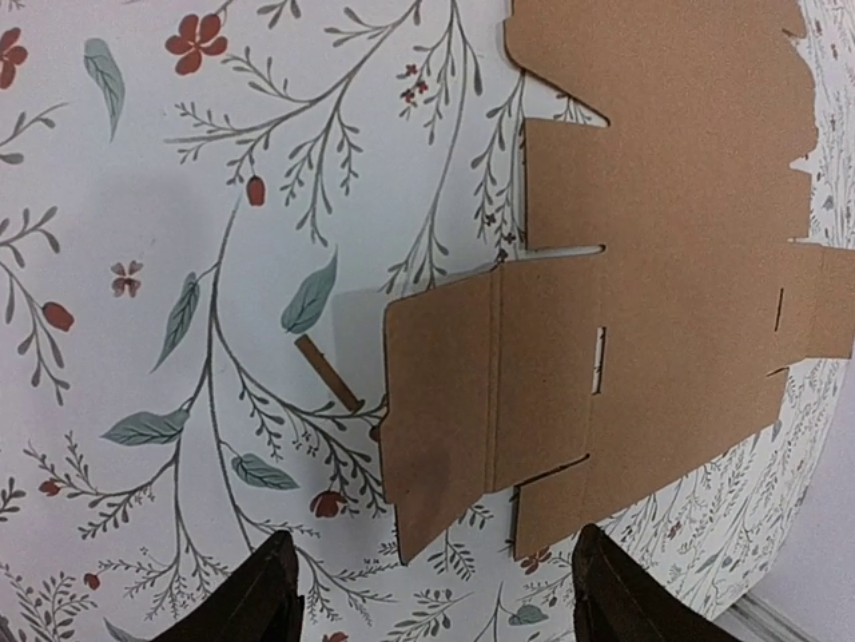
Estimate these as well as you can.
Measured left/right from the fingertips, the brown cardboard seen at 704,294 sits 13.9 cm right.
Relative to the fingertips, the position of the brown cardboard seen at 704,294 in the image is higher.
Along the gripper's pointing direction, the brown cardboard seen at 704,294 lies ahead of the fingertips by 12.6 cm.
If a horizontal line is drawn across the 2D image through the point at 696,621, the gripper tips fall above it.
